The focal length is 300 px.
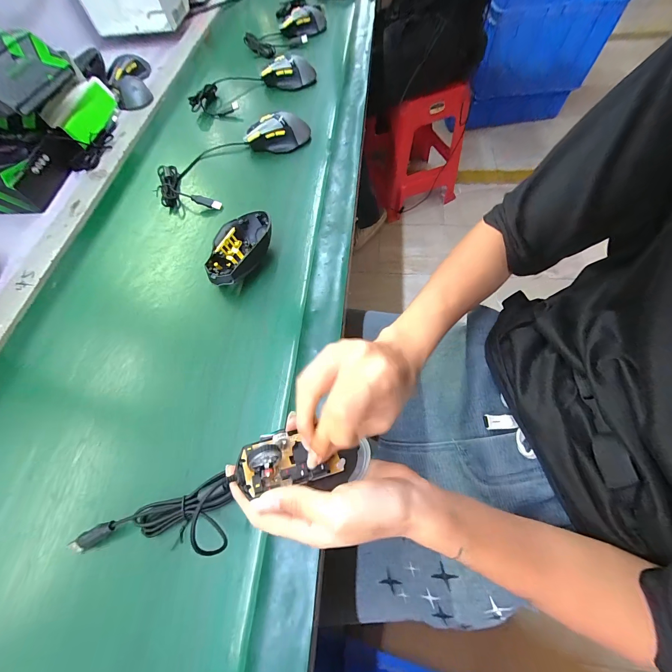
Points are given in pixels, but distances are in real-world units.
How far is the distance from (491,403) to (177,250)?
0.478m

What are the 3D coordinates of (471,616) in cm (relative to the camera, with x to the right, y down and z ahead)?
(14.9, 30.9, 32.7)

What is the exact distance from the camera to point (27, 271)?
443mm

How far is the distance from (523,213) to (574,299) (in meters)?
0.112

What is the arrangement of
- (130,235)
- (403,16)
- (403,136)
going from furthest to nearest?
(403,136) > (403,16) > (130,235)

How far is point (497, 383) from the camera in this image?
0.342 metres

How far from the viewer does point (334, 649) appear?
1.462 feet

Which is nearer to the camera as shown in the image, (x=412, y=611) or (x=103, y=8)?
(x=412, y=611)

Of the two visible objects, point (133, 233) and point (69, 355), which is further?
point (133, 233)

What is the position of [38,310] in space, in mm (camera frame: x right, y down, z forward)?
(-412, -36, 411)

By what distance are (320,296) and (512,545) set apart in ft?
1.013

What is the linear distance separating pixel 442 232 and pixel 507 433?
1.202 m

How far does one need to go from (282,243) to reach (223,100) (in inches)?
18.23

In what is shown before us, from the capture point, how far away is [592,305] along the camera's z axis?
30.0 centimetres

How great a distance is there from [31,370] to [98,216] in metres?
0.273

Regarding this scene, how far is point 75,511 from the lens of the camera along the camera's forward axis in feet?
0.957

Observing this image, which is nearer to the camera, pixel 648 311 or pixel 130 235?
pixel 648 311

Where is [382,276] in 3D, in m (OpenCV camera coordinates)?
(0.199, -0.254, 1.271)

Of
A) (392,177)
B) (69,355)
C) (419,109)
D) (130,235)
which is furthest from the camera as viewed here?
(392,177)

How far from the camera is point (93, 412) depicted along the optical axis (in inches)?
13.45

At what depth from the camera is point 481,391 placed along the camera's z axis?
1.119ft

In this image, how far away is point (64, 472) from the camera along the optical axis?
12.51 inches

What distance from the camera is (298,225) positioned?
45.4 cm
